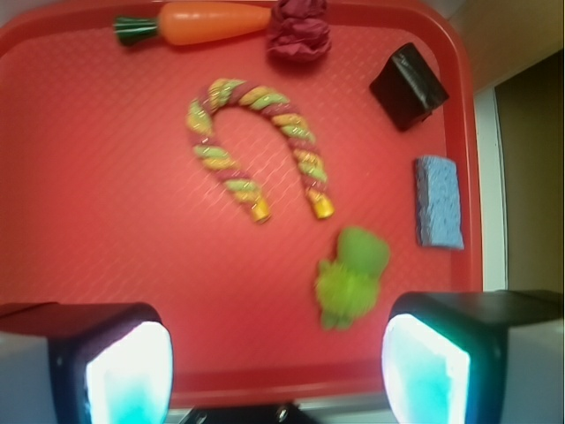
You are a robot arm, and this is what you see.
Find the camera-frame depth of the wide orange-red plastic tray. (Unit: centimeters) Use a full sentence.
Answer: The distance between the lens and the wide orange-red plastic tray is 21.4 centimetres.
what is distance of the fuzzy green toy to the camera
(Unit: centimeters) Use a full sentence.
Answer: In camera coordinates, the fuzzy green toy has a depth of 19.2 centimetres.
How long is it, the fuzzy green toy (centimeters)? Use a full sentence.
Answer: The longest visible dimension of the fuzzy green toy is 7.4 centimetres.
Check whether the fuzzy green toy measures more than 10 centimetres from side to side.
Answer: no
